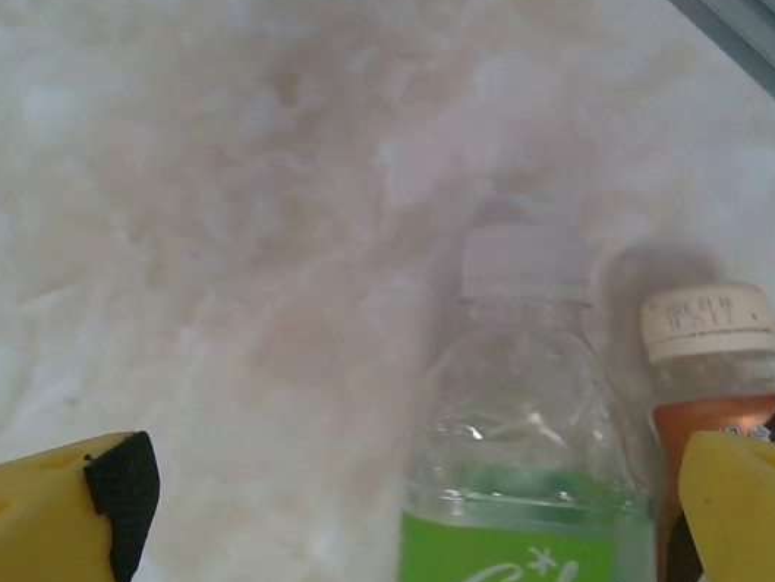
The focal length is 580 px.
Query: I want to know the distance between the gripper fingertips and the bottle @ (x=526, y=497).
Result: ~1.3 inches.
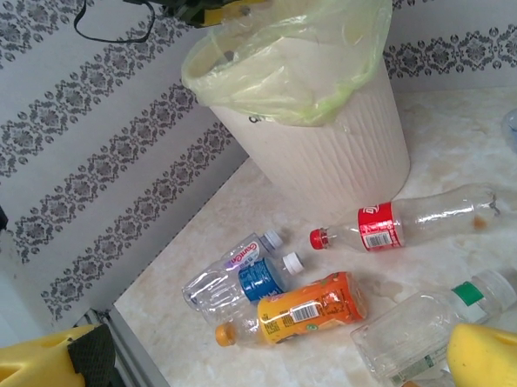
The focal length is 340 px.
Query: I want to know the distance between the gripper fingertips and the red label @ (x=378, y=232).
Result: ~14.6 inches.
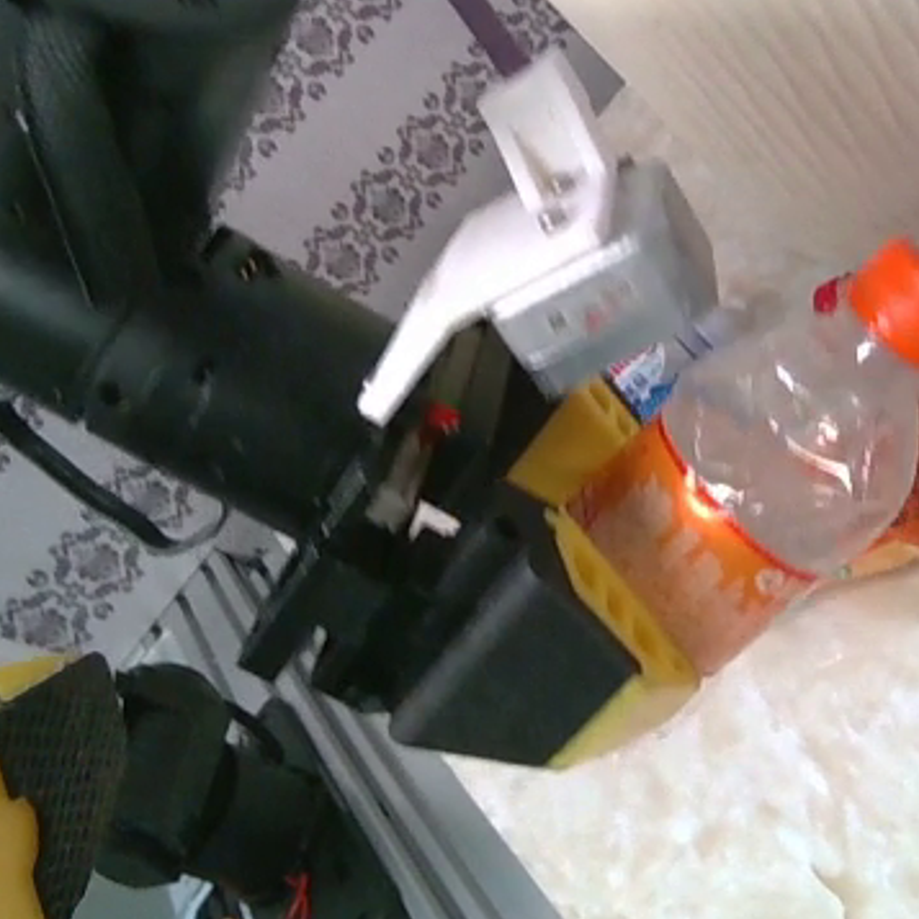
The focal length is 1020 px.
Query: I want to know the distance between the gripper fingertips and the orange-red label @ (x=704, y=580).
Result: ~5.4 inches.
